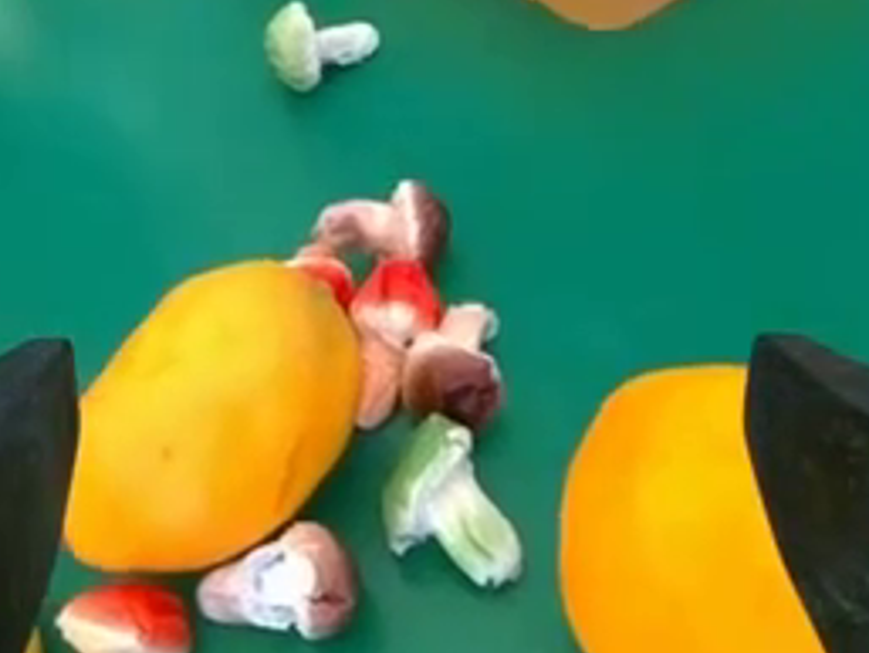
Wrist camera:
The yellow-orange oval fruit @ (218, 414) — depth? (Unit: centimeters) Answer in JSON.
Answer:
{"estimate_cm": 23.2}
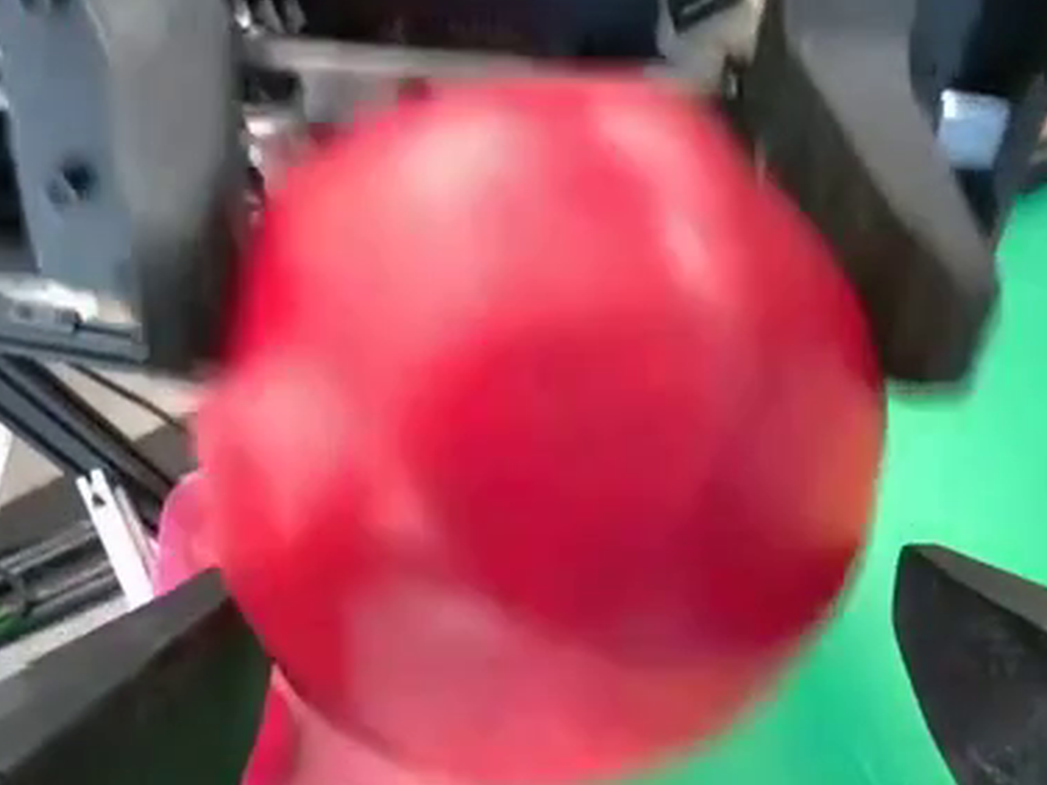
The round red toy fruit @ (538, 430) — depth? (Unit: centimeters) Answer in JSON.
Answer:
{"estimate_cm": 7.1}
